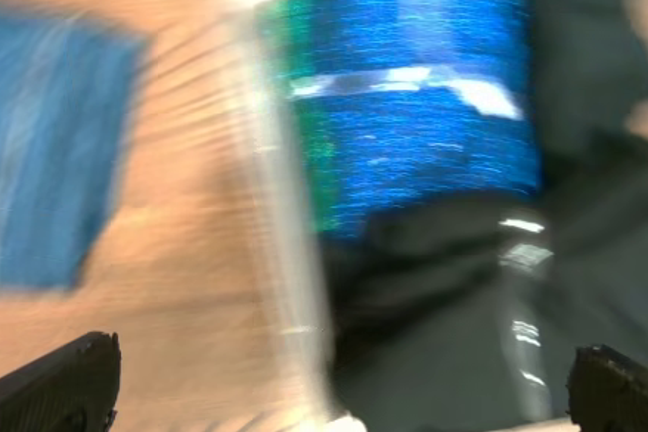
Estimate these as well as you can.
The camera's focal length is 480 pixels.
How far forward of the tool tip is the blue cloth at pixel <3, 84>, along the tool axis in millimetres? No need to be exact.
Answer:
225
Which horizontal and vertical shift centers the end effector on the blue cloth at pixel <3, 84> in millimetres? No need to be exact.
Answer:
216 to the left, 1 up
